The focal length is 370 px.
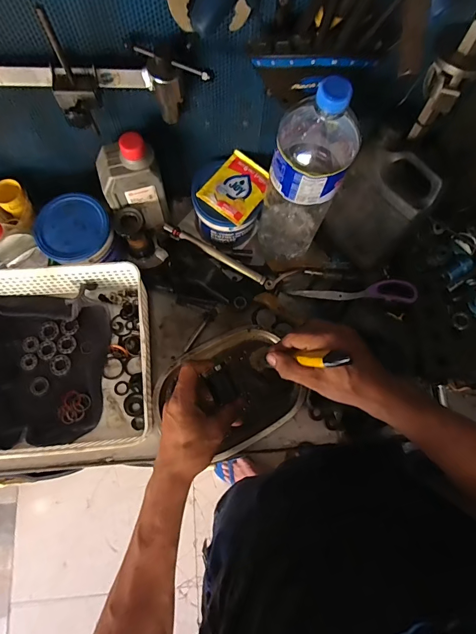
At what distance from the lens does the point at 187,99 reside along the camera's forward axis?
1.508 ft

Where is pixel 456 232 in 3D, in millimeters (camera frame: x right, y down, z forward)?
(341, -131, 582)

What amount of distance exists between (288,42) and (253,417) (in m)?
0.455

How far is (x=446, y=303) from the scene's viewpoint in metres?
0.556

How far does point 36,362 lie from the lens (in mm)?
549

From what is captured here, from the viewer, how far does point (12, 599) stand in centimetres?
119.5

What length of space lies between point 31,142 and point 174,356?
0.350 m

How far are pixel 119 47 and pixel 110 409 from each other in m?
0.445

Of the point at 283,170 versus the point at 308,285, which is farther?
the point at 308,285

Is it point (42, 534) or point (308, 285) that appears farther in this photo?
point (42, 534)

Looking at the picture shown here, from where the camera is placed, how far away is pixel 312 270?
60.5 cm

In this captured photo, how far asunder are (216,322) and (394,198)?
30.8 cm

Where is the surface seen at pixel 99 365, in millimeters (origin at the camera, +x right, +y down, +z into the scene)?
(-206, 73, 556)

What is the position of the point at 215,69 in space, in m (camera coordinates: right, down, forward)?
(-0.026, -0.280, 0.422)

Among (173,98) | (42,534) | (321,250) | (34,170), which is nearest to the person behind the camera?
(173,98)

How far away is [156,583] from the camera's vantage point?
1.185 ft

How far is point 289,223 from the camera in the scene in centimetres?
61.4

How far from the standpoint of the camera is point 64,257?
51.3cm

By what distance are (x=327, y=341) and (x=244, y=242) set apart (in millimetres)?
279

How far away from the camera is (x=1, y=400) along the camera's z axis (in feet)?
1.752

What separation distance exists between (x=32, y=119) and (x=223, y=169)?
0.251m

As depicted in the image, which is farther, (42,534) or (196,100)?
(42,534)

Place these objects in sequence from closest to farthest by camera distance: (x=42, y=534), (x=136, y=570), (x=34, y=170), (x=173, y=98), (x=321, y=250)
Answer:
(x=136, y=570), (x=173, y=98), (x=34, y=170), (x=321, y=250), (x=42, y=534)
